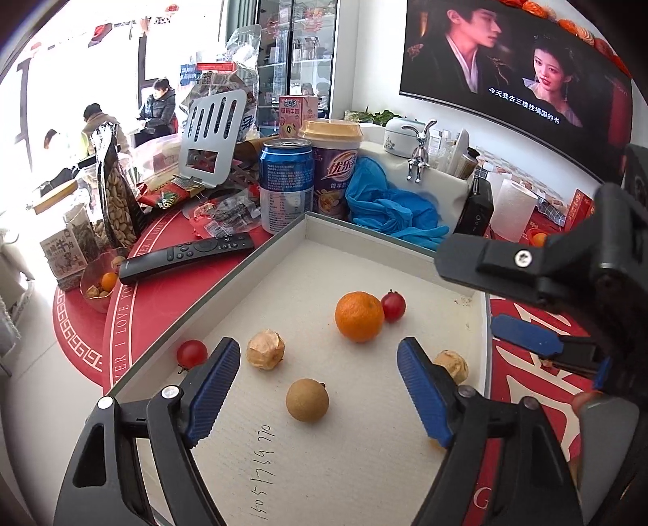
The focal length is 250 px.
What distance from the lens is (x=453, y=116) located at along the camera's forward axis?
4.261 feet

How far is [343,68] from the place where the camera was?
55.66 inches

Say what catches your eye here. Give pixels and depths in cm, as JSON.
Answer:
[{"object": "shallow white cardboard tray", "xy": [283, 251], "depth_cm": 25.1}, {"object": "purple milk-tea cup", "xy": [330, 174], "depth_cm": 28.1}, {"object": "round tan longan", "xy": [306, 401], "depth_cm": 12.6}, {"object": "red cherry tomato", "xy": [393, 306], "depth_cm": 19.1}, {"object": "papery husked groundcherry", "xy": [265, 349], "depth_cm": 14.9}, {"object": "small orange mandarin", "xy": [359, 318], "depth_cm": 16.1}]

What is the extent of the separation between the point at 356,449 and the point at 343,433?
1.3cm

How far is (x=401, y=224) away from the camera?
276 millimetres

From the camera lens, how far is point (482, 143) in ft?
4.19

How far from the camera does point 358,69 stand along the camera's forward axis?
148.8 cm

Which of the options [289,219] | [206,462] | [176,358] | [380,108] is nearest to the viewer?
[206,462]

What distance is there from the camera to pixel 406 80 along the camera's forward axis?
127.7 centimetres

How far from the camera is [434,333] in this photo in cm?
19.4

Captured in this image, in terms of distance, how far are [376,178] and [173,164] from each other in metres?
0.35

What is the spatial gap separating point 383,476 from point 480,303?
169 mm

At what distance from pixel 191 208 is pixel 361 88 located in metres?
1.97

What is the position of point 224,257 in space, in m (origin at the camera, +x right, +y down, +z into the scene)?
(-0.101, -0.021, 0.256)

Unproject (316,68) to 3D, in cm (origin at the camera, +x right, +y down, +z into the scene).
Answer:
(-1.1, -165.0, 146.6)

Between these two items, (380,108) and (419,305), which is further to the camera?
(380,108)

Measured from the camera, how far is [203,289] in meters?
0.22

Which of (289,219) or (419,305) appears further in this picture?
(289,219)
